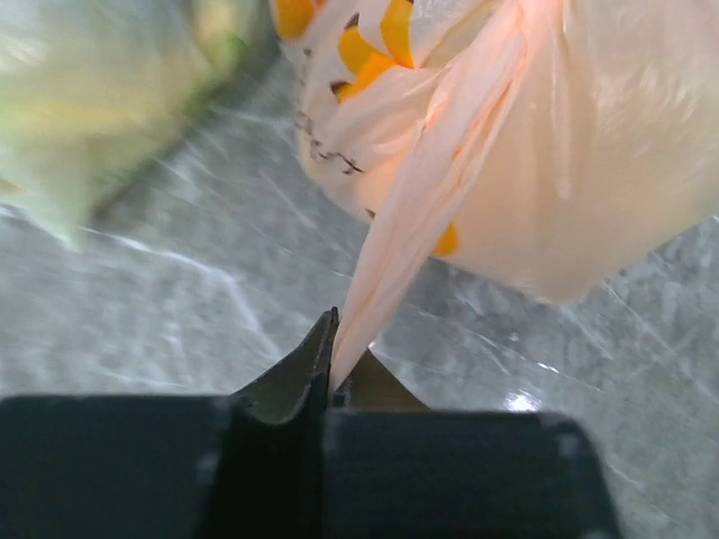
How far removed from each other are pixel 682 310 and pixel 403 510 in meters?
0.307

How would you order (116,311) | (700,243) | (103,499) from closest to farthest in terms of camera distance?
(103,499), (700,243), (116,311)

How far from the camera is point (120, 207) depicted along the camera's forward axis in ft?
1.022

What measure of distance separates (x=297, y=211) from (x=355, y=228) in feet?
0.136

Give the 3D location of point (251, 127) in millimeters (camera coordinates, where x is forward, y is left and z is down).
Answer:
(305, 74, -101)

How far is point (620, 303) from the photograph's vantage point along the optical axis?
27.0 centimetres

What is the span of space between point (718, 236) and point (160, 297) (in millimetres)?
362

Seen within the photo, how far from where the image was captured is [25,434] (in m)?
0.032

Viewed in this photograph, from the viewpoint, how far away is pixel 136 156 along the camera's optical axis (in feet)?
0.890

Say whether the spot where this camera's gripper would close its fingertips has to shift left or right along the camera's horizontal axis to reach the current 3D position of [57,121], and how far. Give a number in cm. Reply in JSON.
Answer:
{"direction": "left", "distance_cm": 13.6}

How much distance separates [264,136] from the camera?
0.303 metres

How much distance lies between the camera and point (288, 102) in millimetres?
303

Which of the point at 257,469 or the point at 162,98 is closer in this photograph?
the point at 257,469

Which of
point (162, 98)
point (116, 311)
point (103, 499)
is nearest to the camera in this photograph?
point (103, 499)

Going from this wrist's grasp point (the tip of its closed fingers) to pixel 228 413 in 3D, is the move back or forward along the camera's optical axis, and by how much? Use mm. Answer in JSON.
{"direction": "back", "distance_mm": 112}

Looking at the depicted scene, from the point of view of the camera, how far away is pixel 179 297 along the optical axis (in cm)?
30.2

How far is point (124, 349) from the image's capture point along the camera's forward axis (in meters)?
0.304

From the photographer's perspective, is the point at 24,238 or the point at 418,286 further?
the point at 24,238

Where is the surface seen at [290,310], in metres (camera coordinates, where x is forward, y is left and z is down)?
(0.293, 0.045, 0.025)

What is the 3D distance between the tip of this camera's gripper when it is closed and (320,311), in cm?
14.3

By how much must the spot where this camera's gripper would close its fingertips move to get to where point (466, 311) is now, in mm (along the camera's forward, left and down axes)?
(131, -75, 7)

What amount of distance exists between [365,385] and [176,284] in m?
0.251

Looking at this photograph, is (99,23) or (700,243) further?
(700,243)

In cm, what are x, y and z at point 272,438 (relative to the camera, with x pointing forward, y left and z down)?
(4.4, 0.9, 1.7)

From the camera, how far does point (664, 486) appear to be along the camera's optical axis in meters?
0.260

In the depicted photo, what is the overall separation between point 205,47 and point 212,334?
0.176 meters

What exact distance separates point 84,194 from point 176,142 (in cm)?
7.7
